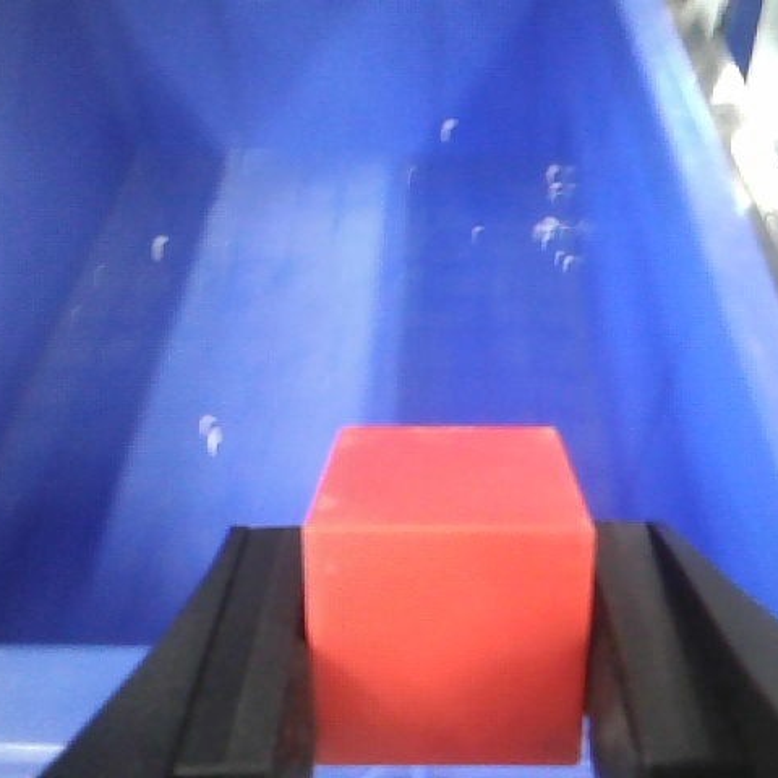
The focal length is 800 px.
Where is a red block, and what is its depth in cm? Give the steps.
Position in the image: (448, 535)
Edge pixels: (307, 594), (590, 594)
Size in the image = 590 − 307 = 283 px
Actual size ≈ 3.3 cm
Depth = focal length × actual size ÷ size in the image = 800 × 3.3 ÷ 283 = 9.3 cm
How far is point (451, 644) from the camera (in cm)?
9.7
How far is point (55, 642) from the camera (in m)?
0.348
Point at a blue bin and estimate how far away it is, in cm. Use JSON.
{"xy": [235, 230], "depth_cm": 52.4}
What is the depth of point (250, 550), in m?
0.104
